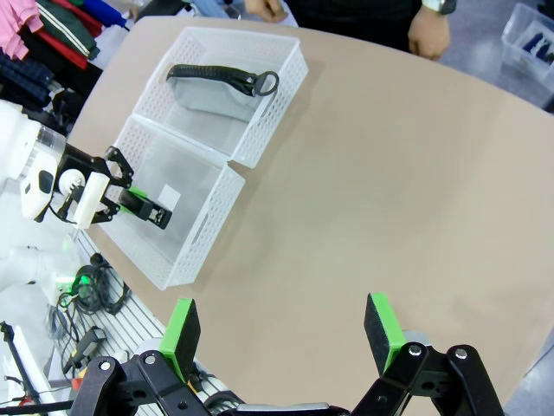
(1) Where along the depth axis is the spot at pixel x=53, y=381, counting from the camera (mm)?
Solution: approx. 1048 mm
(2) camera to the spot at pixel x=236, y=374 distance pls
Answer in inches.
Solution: approx. 17.4 in
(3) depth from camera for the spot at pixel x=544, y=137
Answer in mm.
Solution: approx. 311 mm
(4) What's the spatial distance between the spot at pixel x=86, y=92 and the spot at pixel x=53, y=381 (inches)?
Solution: approx. 68.0 in
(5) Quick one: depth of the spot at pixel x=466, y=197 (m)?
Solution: approx. 0.354 m
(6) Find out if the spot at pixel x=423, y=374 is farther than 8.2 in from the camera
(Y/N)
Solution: N
